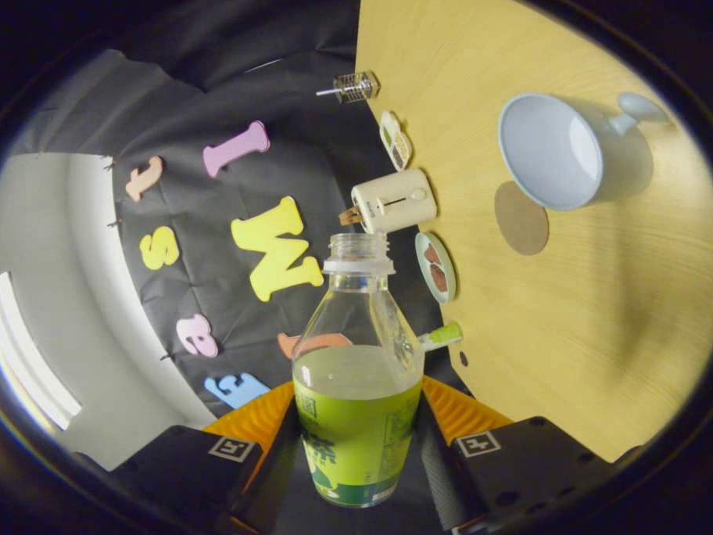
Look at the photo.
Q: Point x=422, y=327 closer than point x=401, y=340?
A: no
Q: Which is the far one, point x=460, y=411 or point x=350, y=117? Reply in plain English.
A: The more distant is point x=350, y=117.
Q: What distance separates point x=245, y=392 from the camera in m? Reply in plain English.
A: Around 1.043 metres.
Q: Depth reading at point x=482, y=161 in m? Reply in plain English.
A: It's 0.337 metres away.
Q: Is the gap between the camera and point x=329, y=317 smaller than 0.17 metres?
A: yes
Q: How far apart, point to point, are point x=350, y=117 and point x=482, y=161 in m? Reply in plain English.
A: That's roughly 0.626 metres.
